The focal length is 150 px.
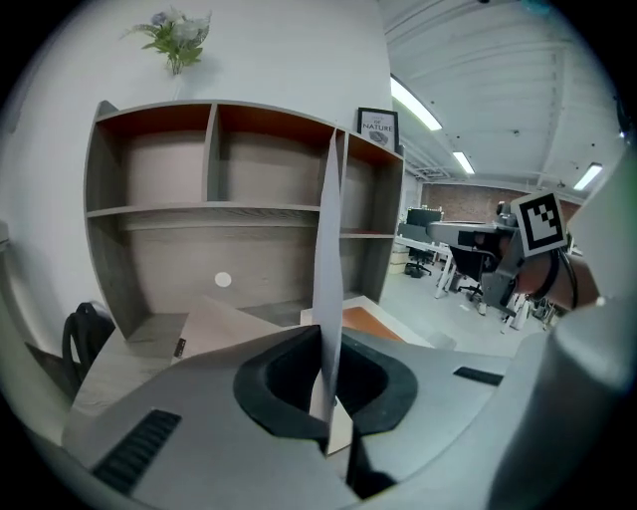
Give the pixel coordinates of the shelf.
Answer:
[214,208]

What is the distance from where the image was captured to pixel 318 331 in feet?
0.316

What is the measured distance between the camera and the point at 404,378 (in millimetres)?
47

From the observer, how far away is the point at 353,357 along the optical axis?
69 millimetres
